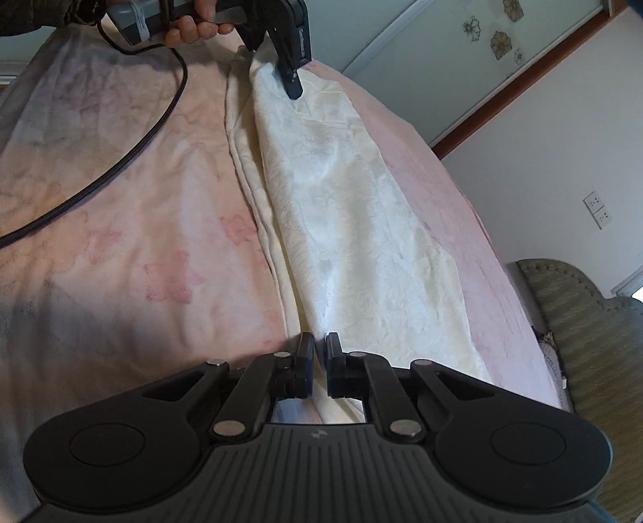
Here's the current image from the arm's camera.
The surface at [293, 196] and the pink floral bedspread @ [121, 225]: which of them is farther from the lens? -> the surface at [293, 196]
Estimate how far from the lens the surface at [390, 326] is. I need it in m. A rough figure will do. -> about 0.17 metres
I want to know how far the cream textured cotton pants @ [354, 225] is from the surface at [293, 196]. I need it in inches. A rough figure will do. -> about 2 inches
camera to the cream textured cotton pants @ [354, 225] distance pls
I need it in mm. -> about 203 millimetres
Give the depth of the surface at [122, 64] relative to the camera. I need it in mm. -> about 173 millimetres
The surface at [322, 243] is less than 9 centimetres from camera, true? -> no
